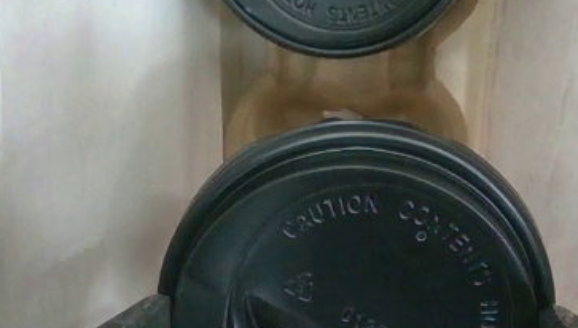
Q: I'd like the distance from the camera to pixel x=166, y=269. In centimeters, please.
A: Pixel x=166, y=269 appears at a camera distance of 14.6 cm.
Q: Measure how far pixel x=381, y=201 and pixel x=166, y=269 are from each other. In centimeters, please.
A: The segment joining pixel x=381, y=201 and pixel x=166, y=269 has a length of 4.7 cm.
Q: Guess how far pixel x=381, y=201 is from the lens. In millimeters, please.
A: The camera is separated from pixel x=381, y=201 by 135 mm.
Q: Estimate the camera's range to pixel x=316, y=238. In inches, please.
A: The range from the camera to pixel x=316, y=238 is 5.5 in.
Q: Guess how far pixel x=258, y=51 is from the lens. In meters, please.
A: The distance from the camera to pixel x=258, y=51 is 0.241 m.
